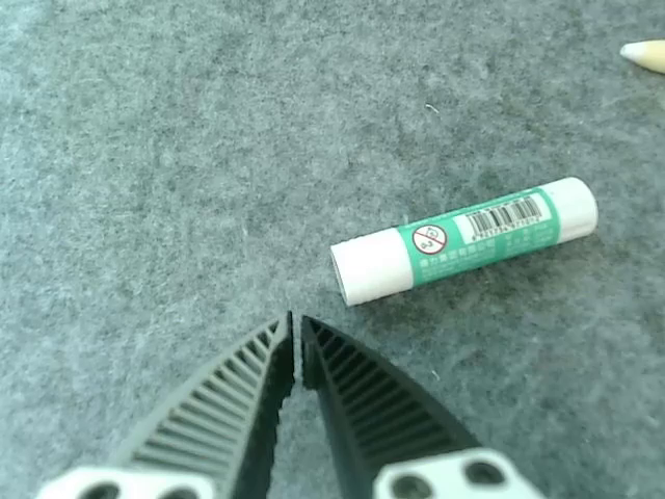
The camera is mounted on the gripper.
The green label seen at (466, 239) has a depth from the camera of 13.9 centimetres.
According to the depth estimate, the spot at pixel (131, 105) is 17.2 centimetres from the camera.
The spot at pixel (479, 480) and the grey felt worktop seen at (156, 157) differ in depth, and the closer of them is the spot at pixel (479, 480).
